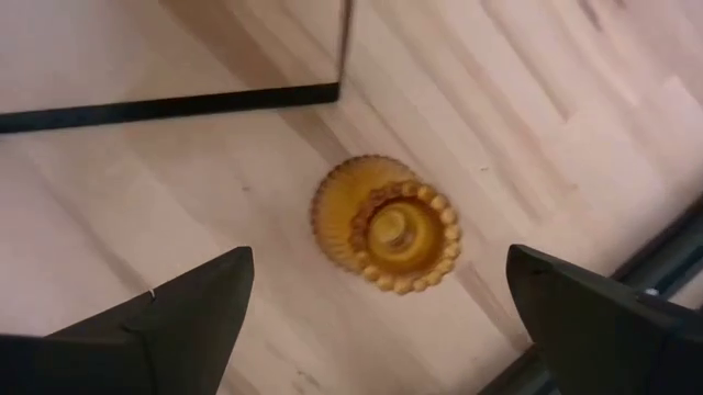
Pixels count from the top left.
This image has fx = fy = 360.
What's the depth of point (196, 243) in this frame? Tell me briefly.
Point (196, 243) has a depth from the camera of 20.2cm.
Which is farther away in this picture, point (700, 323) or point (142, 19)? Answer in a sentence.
Given point (700, 323) and point (142, 19), the farther one from the lens is point (142, 19).
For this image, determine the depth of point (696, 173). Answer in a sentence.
The distance between the camera and point (696, 173) comes out to 21.9cm.
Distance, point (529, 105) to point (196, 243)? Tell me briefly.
Taking depth into account, point (529, 105) and point (196, 243) are 21.1cm apart.
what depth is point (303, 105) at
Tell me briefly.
The z-distance from the camera to point (303, 105) is 20.3cm.
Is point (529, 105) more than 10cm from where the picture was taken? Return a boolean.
True
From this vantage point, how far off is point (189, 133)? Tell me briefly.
In camera coordinates, point (189, 133) has a depth of 20.0cm.
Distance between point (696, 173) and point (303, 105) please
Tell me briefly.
Straight-line distance, point (696, 173) to point (303, 105): 24.5cm.
